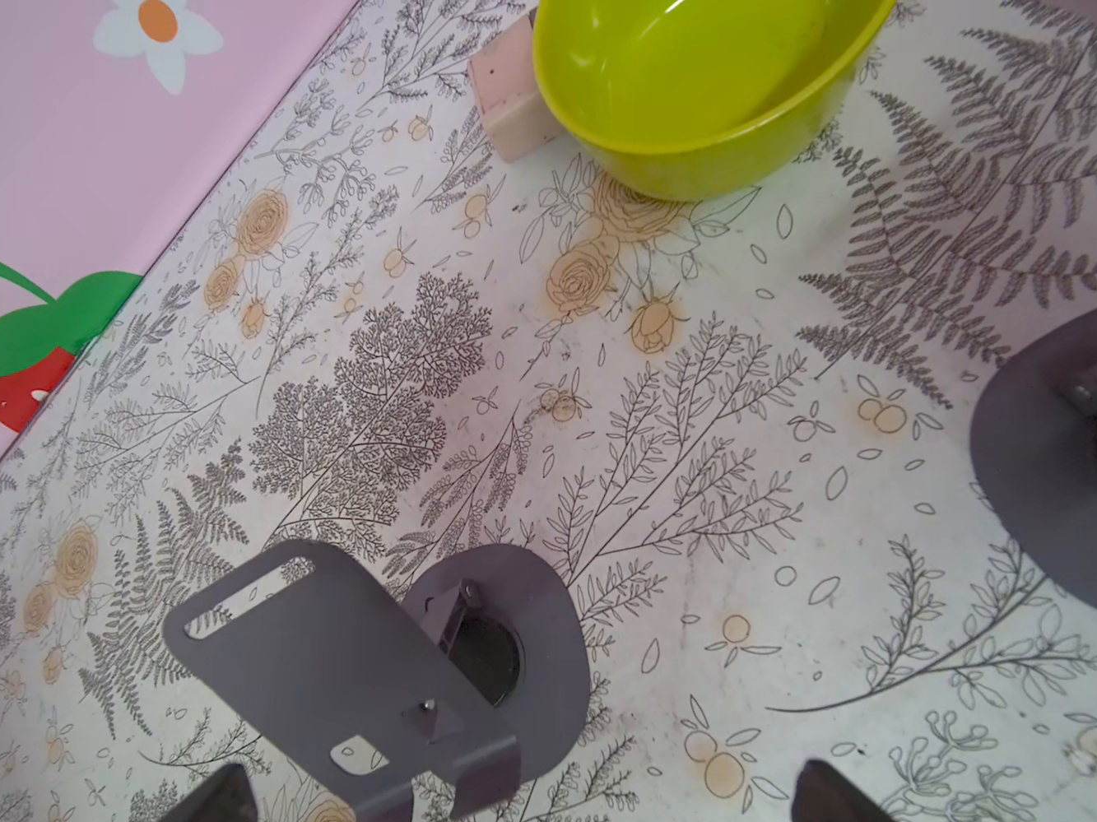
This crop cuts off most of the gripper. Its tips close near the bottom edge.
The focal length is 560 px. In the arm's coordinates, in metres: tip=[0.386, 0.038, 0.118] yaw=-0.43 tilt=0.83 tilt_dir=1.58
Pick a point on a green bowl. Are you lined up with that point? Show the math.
Green bowl: pixel (694, 90)
Going straight down, the gripper lands at: (648, 718)
Error right in the image: about 0.035 m
Error up in the image: about 0.213 m
Image right, in the arm's axes = (cos(yaw), sin(yaw)) = (cos(-0.43), sin(-0.43)) = (0.909, -0.417)
Image up, in the arm's axes = (-sin(yaw), cos(yaw)) = (0.417, 0.909)
Move = error right * image right + error up * image up = 0.035 * (0.909, -0.417) + 0.213 * (0.417, 0.909) = (0.121, 0.179) m
Goal = tip + move = (0.386, 0.038) + (0.121, 0.179) = (0.507, 0.217) m
Length of the move = sqrt(0.121^2 + 0.179^2) = 0.216 m
Lined up (within 0.02 m)? 0.216 >= 0.02, so no
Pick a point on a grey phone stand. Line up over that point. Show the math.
Grey phone stand: pixel (453, 673)
Going straight down, the gripper lands at: (648, 718)
Error right in the image: about -0.033 m
Error up in the image: about 0.017 m
Image right, in the arm's axes = (cos(yaw), sin(yaw)) = (cos(-0.43), sin(-0.43)) = (0.909, -0.417)
Image up, in the arm's axes = (-sin(yaw), cos(yaw)) = (0.417, 0.909)
Move = error right * image right + error up * image up = -0.033 * (0.909, -0.417) + 0.017 * (0.417, 0.909) = (-0.023, 0.029) m
Goal = tip + move = (0.386, 0.038) + (-0.023, 0.029) = (0.363, 0.067) m
Length of the move = sqrt((-0.023)^2 + 0.029^2) = 0.037 m
Lined up before moving (within 0.02 m)? 0.037 >= 0.02, so no
